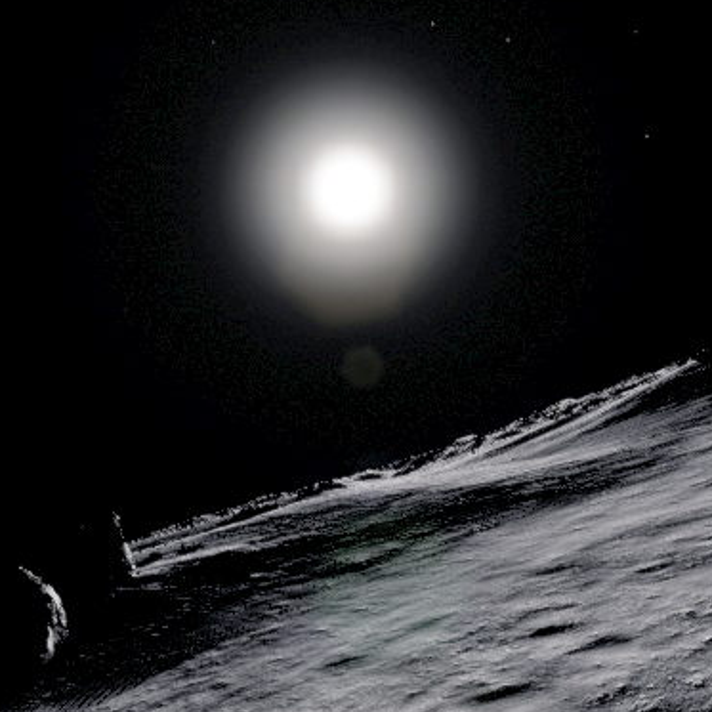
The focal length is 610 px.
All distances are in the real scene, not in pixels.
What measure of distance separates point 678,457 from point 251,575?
49.8 feet

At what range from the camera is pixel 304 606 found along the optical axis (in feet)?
53.4

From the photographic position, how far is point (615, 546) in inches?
484

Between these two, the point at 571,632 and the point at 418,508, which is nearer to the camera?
the point at 571,632

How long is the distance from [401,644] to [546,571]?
11.7 feet

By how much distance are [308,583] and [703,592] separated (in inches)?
493

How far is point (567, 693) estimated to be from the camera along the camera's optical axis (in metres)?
6.75

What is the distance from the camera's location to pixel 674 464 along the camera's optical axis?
61.7ft

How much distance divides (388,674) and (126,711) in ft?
22.3

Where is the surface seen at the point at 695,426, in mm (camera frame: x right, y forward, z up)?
(14309, 25192, -3205)

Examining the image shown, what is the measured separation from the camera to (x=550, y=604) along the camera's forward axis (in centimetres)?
1016

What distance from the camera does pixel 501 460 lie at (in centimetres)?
3666

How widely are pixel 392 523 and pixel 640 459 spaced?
942 cm

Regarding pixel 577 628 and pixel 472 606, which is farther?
pixel 472 606

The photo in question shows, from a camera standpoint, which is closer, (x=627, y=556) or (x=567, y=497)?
(x=627, y=556)

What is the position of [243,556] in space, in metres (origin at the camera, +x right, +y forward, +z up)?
(-4.52, 24.00, -8.30)

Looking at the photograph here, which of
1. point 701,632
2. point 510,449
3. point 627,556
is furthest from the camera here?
point 510,449

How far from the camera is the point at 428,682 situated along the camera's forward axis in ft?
28.2

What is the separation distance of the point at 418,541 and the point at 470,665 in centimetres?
1105

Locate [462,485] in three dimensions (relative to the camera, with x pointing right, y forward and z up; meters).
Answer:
(4.75, 26.47, -5.99)

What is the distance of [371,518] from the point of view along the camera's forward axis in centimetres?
2503

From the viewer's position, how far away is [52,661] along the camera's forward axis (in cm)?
1752

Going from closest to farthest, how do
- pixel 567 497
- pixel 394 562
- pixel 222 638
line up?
pixel 222 638
pixel 394 562
pixel 567 497
